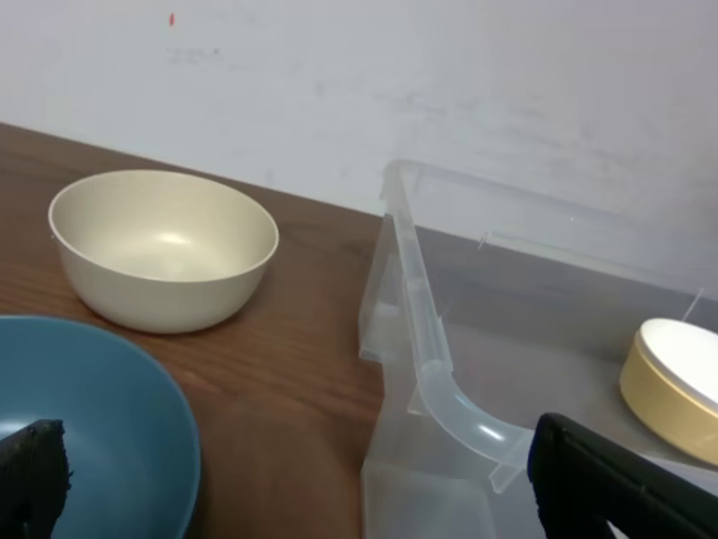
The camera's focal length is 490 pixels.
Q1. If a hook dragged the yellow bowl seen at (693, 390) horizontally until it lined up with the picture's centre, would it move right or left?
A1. left

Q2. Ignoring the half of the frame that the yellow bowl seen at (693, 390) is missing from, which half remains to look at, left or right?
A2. right

